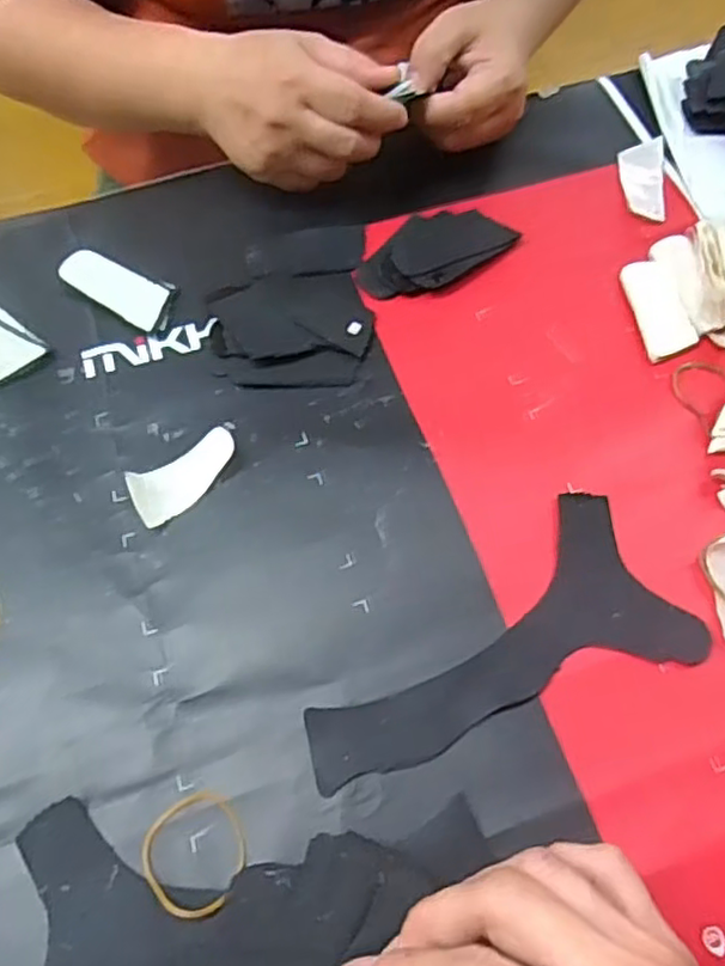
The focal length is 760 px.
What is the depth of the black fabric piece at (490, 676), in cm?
35.3
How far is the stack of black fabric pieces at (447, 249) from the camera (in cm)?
45.6
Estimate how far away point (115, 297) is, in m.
0.430
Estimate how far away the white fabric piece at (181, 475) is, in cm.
37.3
